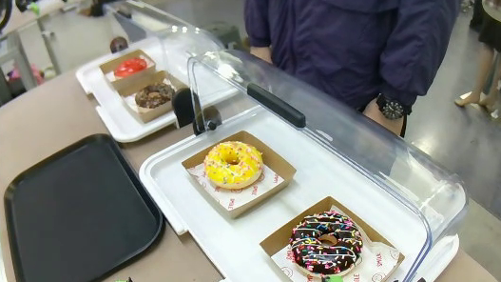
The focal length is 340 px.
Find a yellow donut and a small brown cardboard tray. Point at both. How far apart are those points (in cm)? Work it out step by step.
Yellow donut: at (234, 162), depth ≈ 53.2 cm
Small brown cardboard tray: at (279, 171), depth ≈ 53.2 cm
Gap across the image ≈ 7.1 cm
Depth gap = 53.2 - 53.2 = 0.0 cm
Distance = √(gap across the image² + depth gap²) = √(7.1² + 0.0²) = 7.1 cm
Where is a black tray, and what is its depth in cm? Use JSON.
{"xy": [82, 216], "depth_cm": 51.9}
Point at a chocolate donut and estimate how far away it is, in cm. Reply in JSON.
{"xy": [324, 243], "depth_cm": 40.9}
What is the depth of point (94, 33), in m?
2.51
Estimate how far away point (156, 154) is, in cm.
57.3
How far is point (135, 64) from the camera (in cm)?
81.2
